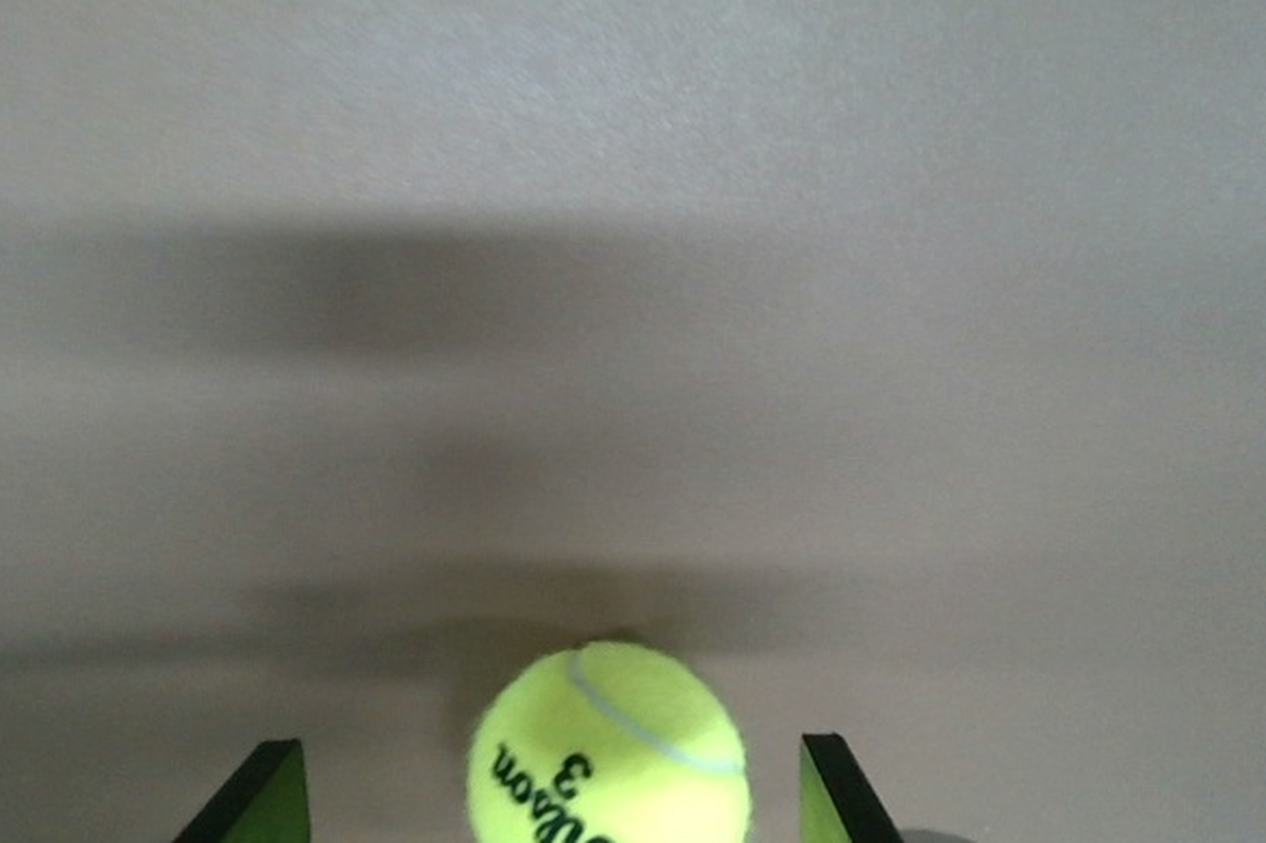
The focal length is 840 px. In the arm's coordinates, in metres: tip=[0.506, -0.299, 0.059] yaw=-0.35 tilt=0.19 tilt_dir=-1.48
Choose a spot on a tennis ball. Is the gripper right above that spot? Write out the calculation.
Tennis ball: at (608, 794)
Going straight down, the gripper lands at: (547, 605)
Error right in the picture ≈ 0.012 m
Error up in the picture ≈ -0.018 m
Picture right, in the arm's axes = (cos(yaw), sin(yaw)) = (cos(-0.35), sin(-0.35)) = (0.939, -0.343)
Picture up, in the arm's axes = (-sin(yaw), cos(yaw)) = (0.343, 0.939)
Move = error right × picture right + error up × picture up = 0.012 × (0.939, -0.343) + (-0.018) × (0.343, 0.939) = (0.005, -0.021) m
Target = tip + move = (0.506, -0.299) + (0.005, -0.021) = (0.511, -0.320) m
Length of the move = √(0.005² + (-0.021)²) = 0.022 m
Lined up (within 0.02 m)? 0.022 ≥ 0.02, so no
